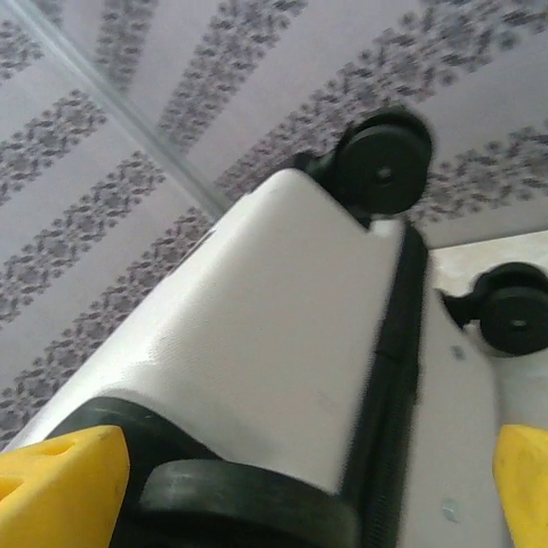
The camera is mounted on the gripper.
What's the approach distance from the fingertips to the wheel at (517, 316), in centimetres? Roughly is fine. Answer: approx. 21cm
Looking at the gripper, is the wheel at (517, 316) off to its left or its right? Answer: right
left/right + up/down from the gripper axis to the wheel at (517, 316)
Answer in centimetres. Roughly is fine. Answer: 15cm right, then 9cm down
